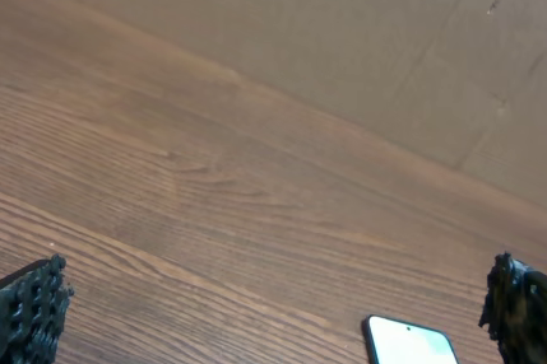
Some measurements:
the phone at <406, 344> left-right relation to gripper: right
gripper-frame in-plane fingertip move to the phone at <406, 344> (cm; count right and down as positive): (11, 21)
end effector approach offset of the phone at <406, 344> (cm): 14
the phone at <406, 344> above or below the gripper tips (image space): below
